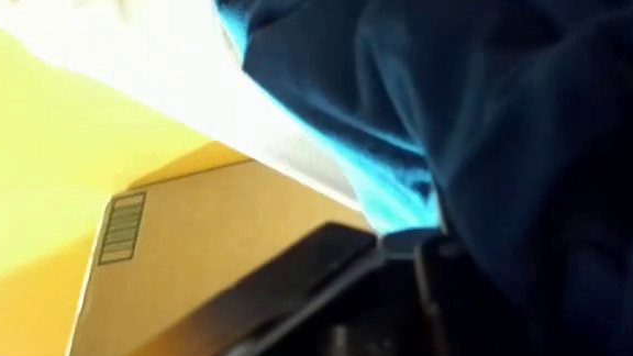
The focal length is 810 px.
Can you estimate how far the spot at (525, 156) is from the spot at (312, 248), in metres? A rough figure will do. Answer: 0.04
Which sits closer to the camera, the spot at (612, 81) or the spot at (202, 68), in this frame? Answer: spot at (612, 81)
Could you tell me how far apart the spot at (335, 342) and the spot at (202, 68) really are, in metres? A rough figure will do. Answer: 0.29
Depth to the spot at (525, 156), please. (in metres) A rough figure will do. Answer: 0.12
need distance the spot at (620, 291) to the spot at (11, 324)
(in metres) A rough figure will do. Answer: 1.10
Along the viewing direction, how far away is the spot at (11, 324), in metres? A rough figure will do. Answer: 1.10
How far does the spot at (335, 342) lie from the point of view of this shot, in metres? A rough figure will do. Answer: 0.12
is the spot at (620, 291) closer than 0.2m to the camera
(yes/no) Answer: Yes
